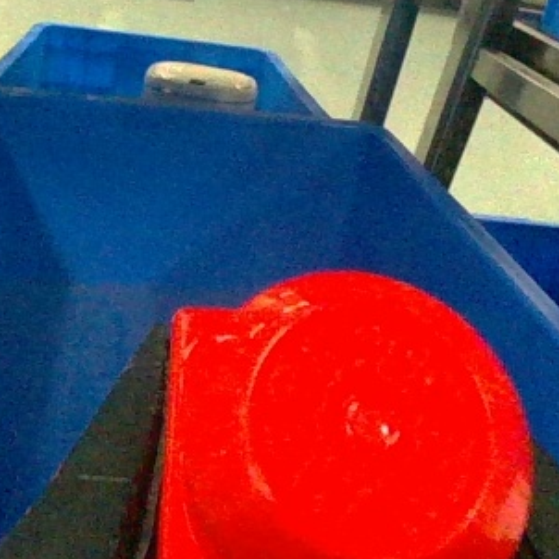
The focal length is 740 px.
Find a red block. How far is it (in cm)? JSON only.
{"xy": [339, 443], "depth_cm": 6.3}
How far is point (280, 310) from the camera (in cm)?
7.4
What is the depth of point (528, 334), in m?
0.376
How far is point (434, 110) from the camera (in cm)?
106.4
